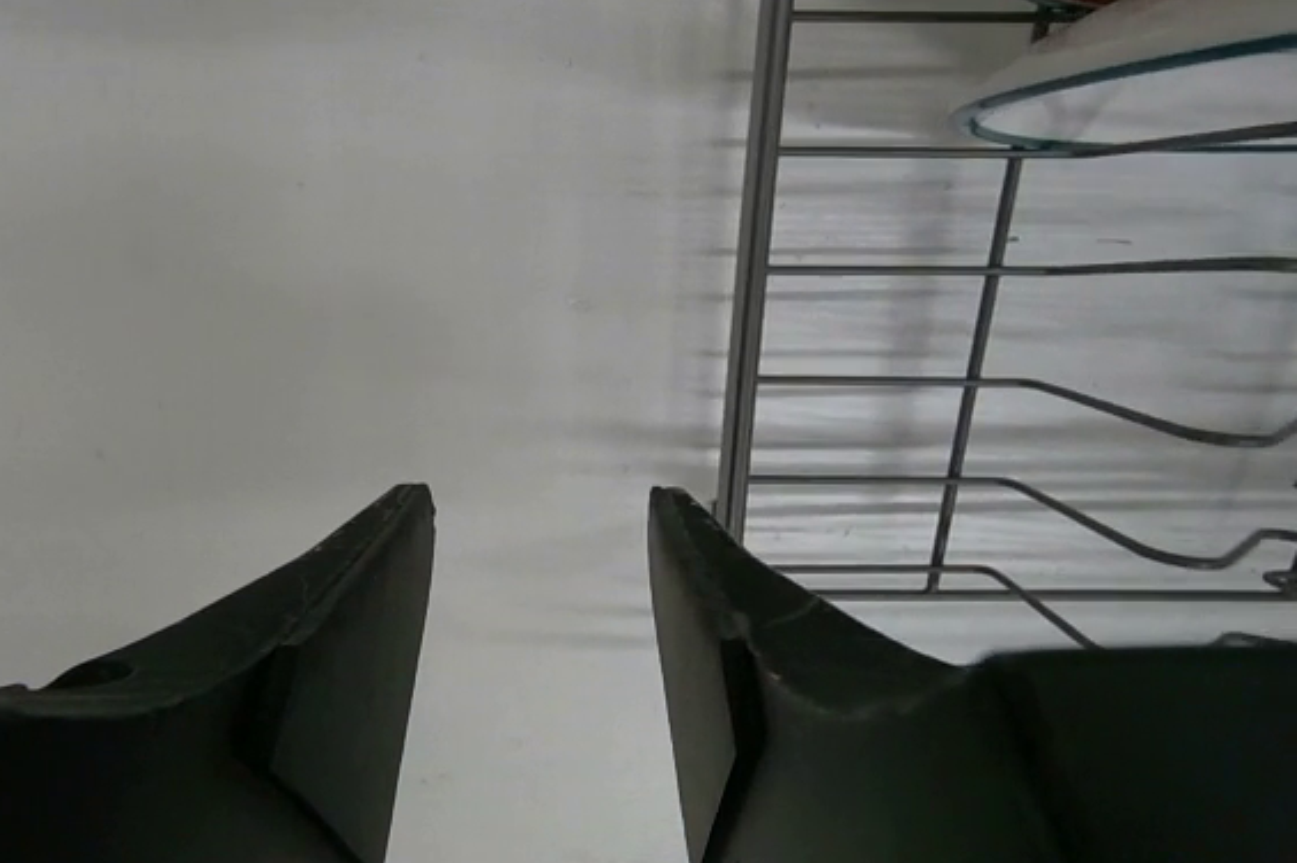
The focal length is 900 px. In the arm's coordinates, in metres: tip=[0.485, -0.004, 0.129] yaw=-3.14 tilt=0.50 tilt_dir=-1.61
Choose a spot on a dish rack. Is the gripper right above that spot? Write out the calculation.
Dish rack: pixel (1217, 577)
Spot straight below the gripper: (540, 305)
Error right in the picture ≈ 0.228 m
Error up in the picture ≈ -0.099 m
Picture right, in the arm's axes = (cos(yaw), sin(yaw)) = (cos(-3.14), sin(-3.14)) = (-1.000, -0.002)
Picture up, in the arm's axes = (-sin(yaw), cos(yaw)) = (0.002, -1.000)
Move = error right · picture right + error up · picture up = 0.228 · (-1.000, -0.002) + (-0.099) · (0.002, -1.000) = (-0.228, 0.099) m
Target = tip + move = (0.485, -0.004) + (-0.228, 0.099) = (0.257, 0.095) m
Distance to move = √((-0.228)² + 0.099²) = 0.249 m
Lined up (within 0.02 m)? 0.249 ≥ 0.02, so no
